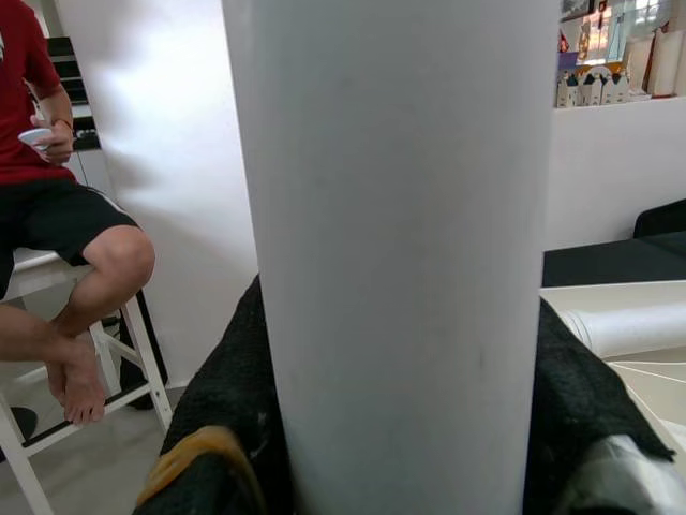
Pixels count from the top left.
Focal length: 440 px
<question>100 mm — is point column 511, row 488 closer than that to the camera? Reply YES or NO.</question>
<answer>YES.</answer>
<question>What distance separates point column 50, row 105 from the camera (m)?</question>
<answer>Around 1.067 m.</answer>
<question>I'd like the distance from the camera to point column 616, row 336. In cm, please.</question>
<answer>Around 34.6 cm.</answer>
